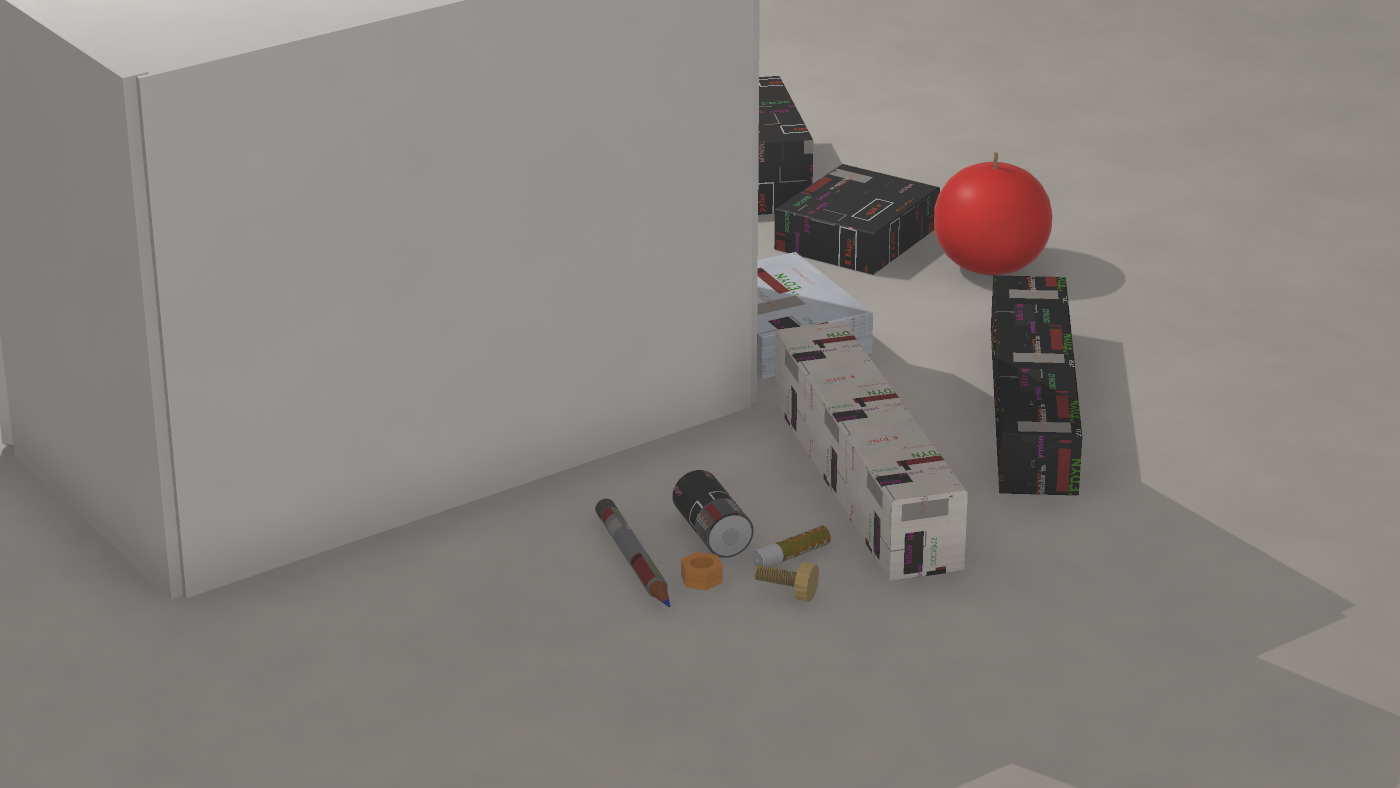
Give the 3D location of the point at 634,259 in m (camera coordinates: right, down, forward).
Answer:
(-0.035, -0.072, 1.655)

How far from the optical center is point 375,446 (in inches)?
62.96

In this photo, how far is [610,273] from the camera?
164.9cm

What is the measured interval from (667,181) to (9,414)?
384mm

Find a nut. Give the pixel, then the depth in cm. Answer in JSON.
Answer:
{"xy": [701, 571], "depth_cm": 156.7}

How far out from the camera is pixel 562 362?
65.06 inches

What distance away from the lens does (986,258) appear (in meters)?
1.871

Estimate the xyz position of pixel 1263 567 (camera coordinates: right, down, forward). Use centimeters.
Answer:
(28.9, 8.9, 158.9)

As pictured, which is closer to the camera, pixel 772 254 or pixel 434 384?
pixel 434 384

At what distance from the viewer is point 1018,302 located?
178.3cm

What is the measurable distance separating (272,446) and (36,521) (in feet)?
0.520

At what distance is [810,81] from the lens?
2186 mm

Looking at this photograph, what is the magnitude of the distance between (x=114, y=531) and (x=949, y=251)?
55.7 centimetres

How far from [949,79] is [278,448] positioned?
0.778 metres

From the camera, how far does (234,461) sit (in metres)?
1.550

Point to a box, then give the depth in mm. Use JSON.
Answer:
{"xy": [1035, 387], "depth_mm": 1688}

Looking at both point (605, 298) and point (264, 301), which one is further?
point (605, 298)

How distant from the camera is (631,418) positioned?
1.697 metres
